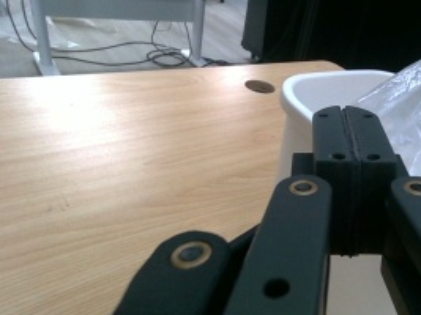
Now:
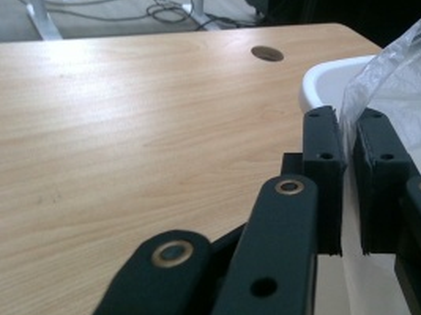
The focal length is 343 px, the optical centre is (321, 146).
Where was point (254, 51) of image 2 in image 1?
[248, 84]
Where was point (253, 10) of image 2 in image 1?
[248, 53]
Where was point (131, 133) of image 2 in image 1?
[134, 153]
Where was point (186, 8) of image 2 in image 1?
[185, 53]
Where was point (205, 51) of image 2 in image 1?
[203, 84]
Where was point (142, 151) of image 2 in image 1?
[143, 169]
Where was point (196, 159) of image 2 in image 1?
[192, 176]
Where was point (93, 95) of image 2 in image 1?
[100, 121]
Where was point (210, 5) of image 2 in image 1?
[208, 50]
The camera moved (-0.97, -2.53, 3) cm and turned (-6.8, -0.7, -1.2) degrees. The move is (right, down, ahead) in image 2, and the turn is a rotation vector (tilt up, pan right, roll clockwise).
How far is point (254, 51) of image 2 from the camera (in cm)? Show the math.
Same point in image 1: (248, 84)
Lens distortion: small
Corrected for the turn = (248, 84) rotated by (6.8, 0.7, 1.2) degrees = (252, 40)
Shift in y = 40 - 51 = -11 px
Pixels from centre = 40 - 146 = -106 px
Depth = (focal length * move down - pixels from centre * move ahead) / shift = (343 * (-2.53) - (-106) * 3) / (-11) = (-867.79 - (-318)) / (-11) = -549.79 / (-11) = 50.0 cm
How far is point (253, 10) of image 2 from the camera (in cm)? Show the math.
Same point in image 1: (248, 53)
Lens distortion: small
Corrected for the turn = (248, 53) rotated by (6.8, 0.7, 1.2) degrees = (252, 6)
Shift in y = 6 - 10 = -4 px, too small to triangulate
Depth ~ 227.4 cm
